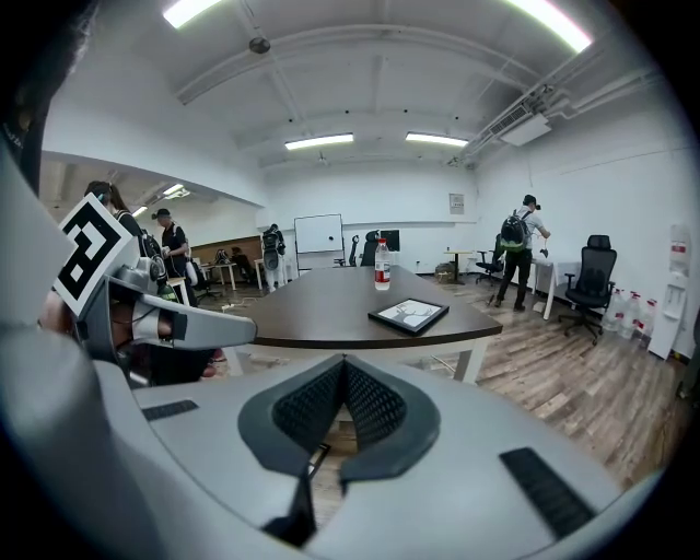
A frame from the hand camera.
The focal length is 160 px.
The depth of pixel (311, 275) is 1.2 m.
The camera is separated from pixel (317, 156) by 3.6 m.
Straight-line distance, pixel (218, 268) to pixel (403, 233): 5.4 m.
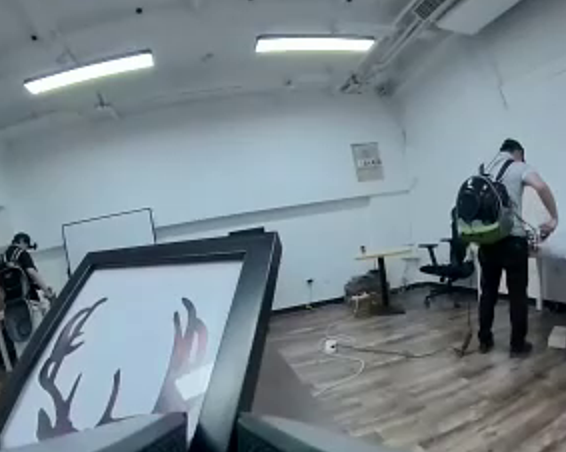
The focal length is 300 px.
The depth of pixel (187, 75) is 3.5 m.
The camera is separated from pixel (333, 131) by 4.4 m.
Straight-line distance, pixel (99, 301) to pixel (387, 129): 5.1 m.
